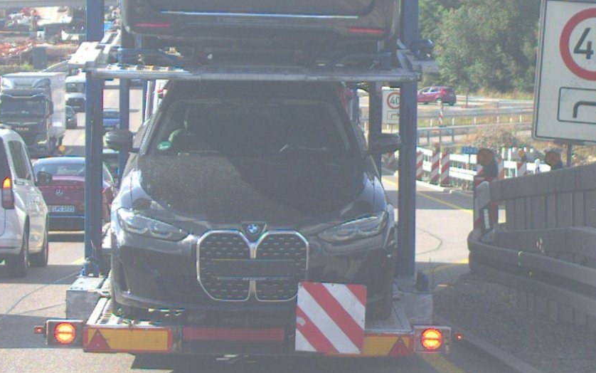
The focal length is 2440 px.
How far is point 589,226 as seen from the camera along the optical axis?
1957 centimetres

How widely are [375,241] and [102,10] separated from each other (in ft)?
13.0

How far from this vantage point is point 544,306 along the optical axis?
72.8ft

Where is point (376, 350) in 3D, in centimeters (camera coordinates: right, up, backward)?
(47, -99, -1478)

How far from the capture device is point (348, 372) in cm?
1660

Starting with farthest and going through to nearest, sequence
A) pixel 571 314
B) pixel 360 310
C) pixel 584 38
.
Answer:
pixel 584 38
pixel 571 314
pixel 360 310

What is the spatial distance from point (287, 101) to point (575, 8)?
1104cm

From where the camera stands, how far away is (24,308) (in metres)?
23.6

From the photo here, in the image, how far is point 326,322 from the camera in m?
14.9

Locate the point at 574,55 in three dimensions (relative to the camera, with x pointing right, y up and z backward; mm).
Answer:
(3072, 1446, -27254)

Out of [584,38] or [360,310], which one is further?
[584,38]

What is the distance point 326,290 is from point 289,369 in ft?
7.57

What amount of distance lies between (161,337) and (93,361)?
107 inches

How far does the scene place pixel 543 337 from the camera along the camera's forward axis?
61.4 feet

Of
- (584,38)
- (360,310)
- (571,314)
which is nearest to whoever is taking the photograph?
(360,310)

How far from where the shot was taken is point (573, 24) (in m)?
27.2

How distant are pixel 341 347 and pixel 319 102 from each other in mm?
2468

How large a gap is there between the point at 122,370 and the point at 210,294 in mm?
1927

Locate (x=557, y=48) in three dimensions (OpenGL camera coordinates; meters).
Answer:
(2.88, 1.52, -27.13)

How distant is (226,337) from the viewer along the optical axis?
1491 cm

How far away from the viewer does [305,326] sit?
1655cm

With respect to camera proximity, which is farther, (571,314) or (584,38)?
(584,38)
